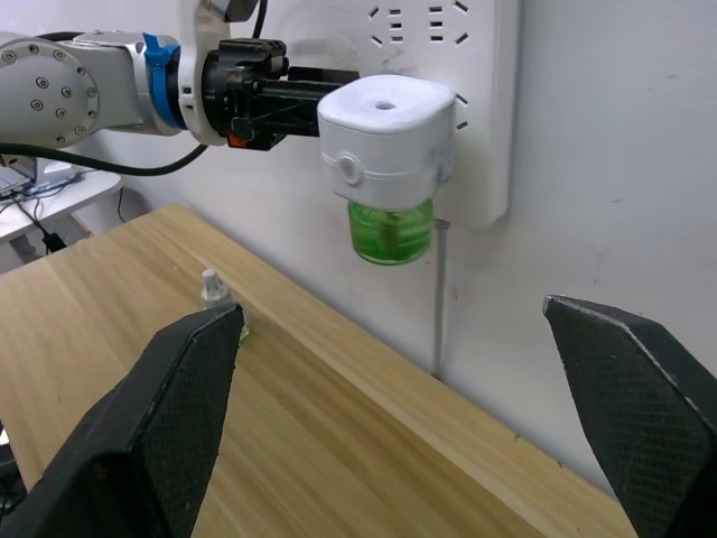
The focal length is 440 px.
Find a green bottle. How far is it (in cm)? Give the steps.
Pixel: (387, 238)
Edge pixels: (351, 234), (431, 231)
Size in the image = sqrt((431 - 351)^2 + (234 - 231)^2) = 80 px
True size ≈ 3.8 cm
Depth = focal length * true size / size in the image = 440 * 3.8 / 80 = 20.9 cm
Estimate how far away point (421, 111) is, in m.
0.171
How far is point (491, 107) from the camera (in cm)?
20.0
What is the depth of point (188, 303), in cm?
50.2
